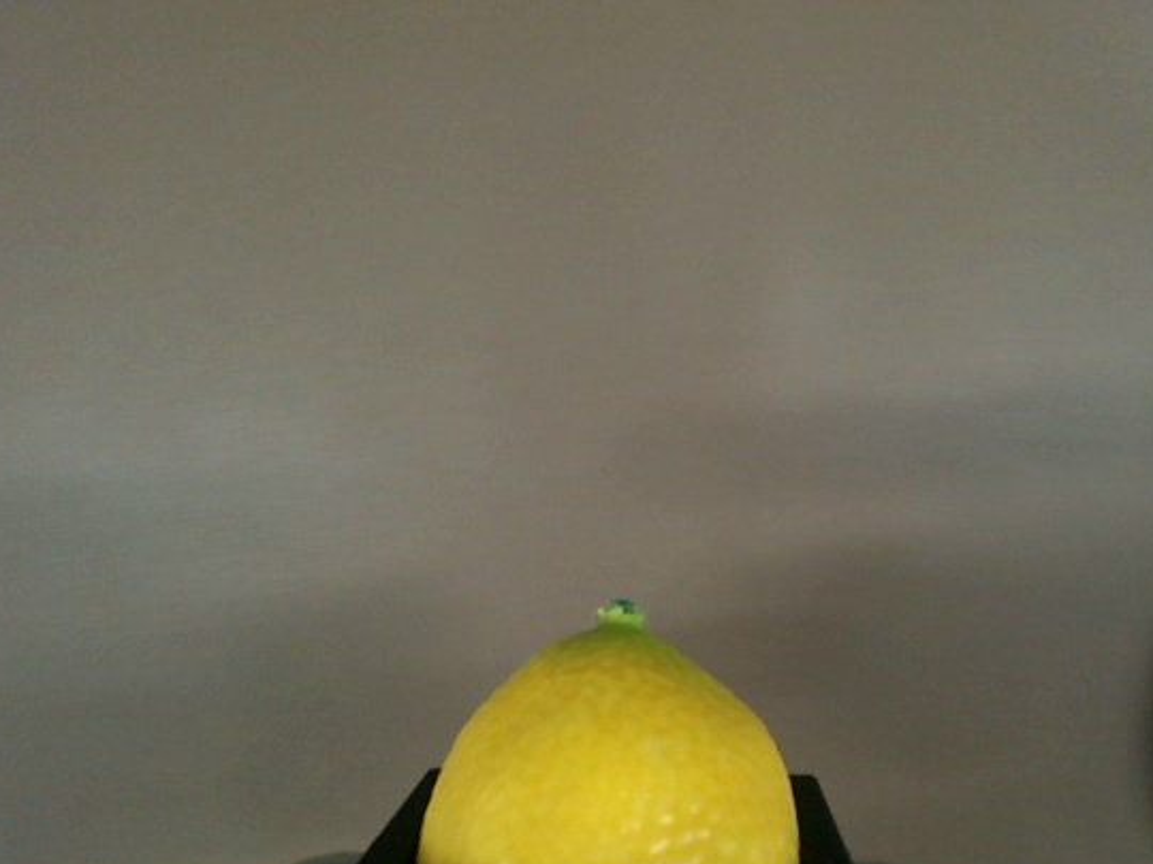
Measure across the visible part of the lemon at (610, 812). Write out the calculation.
Actual span ≈ 5.5 cm
Edge pixels: (428, 812), (793, 812)
Span in pixels = 793 − 428 = 365 px
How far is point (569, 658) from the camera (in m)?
0.133
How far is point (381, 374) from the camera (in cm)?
27.4
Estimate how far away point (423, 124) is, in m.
0.268
